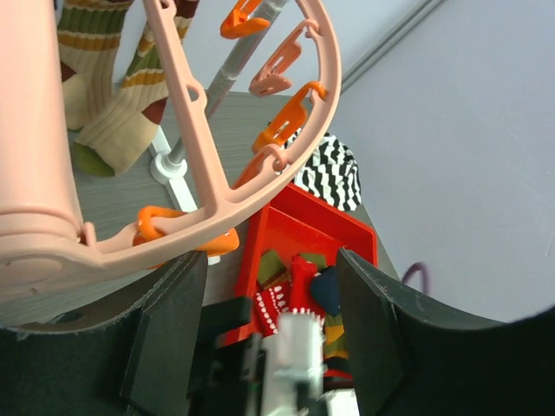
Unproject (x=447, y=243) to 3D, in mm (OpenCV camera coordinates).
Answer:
(413, 83, 825)

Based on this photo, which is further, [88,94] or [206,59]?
[206,59]

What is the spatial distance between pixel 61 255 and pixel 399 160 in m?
0.871

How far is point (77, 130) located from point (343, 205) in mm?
575

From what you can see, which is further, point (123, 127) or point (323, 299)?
point (323, 299)

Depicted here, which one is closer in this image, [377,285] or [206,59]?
[377,285]

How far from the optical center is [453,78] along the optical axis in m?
0.753

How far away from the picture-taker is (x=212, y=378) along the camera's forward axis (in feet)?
0.882

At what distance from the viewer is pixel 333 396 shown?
0.831 feet

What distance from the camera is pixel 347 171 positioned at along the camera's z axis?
82.9 cm

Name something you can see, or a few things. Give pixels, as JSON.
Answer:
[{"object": "hanger", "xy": [186, 113]}]

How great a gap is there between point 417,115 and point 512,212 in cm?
30.5

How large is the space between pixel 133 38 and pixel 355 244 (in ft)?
1.941

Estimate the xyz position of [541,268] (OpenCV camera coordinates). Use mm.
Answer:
(542, 120, 694)

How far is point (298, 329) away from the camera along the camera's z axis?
0.708 feet

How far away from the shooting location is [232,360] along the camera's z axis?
275 millimetres

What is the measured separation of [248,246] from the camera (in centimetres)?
60.2

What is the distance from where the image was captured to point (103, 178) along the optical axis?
53.2 cm
